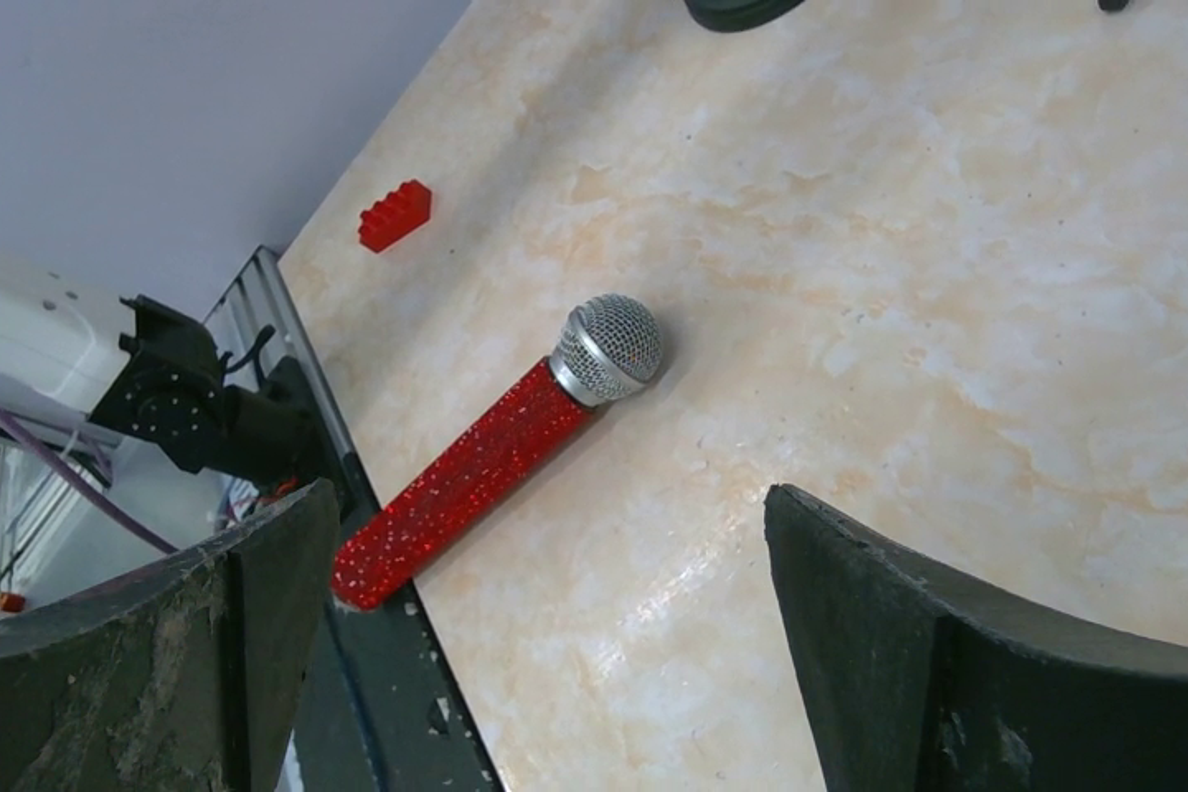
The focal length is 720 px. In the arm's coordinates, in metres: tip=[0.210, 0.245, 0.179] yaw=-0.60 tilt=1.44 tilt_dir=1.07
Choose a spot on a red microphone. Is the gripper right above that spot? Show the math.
Red microphone: pixel (497, 454)
Going straight down, the gripper lands at: (824, 640)
Offset right in the image ≈ -0.139 m
Offset up in the image ≈ 0.105 m
Image right, in the arm's axes = (cos(yaw), sin(yaw)) = (cos(-0.60), sin(-0.60)) = (0.825, -0.565)
Image up, in the arm's axes = (-sin(yaw), cos(yaw)) = (0.565, 0.825)
Move = offset right * image right + offset up * image up = -0.139 * (0.825, -0.565) + 0.105 * (0.565, 0.825) = (-0.055, 0.165) m
New position = tip + move = (0.210, 0.245) + (-0.055, 0.165) = (0.155, 0.410) m
Distance to move = sqrt((-0.055)^2 + 0.165^2) = 0.174 m
Lined up (within 0.02 m)? 0.174 >= 0.02, so no
